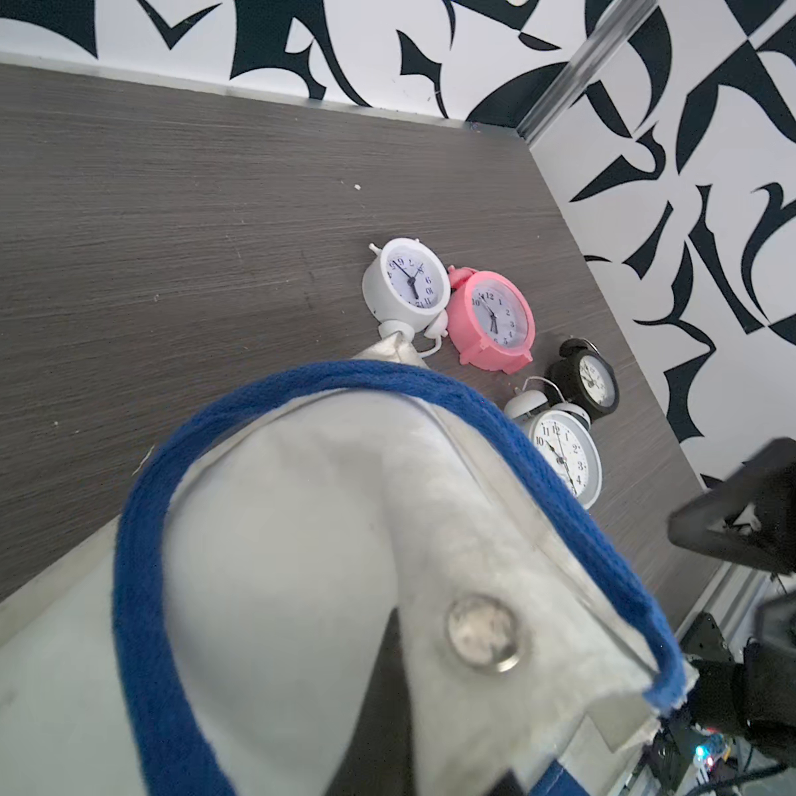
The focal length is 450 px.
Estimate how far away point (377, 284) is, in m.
0.453
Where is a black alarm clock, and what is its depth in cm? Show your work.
Position in the image: (582, 374)
Edges: (559, 347), (612, 411)
Span in pixels = √((612 - 559)² + (411 - 347)²) = 83 px
Actual span ≈ 10.2 cm
Distance from the camera = focal length × actual span / span in pixels = 450 × 10.2 / 83 = 55.3 cm
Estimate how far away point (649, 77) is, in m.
0.674
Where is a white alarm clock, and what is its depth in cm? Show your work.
Position in the image: (405, 277)
Edges: (362, 290), (448, 301)
Span in pixels = √((448 - 362)² + (301 - 290)²) = 87 px
Actual span ≈ 9.2 cm
Distance from the camera = focal length × actual span / span in pixels = 450 × 9.2 / 87 = 47.6 cm
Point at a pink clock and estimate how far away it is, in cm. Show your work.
Position in the image: (489, 313)
Edges: (490, 370), (492, 272)
Span in pixels = √((492 - 490)² + (370 - 272)²) = 98 px
Actual span ≈ 11.2 cm
Distance from the camera = focal length × actual span / span in pixels = 450 × 11.2 / 98 = 51.4 cm
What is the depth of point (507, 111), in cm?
77.6
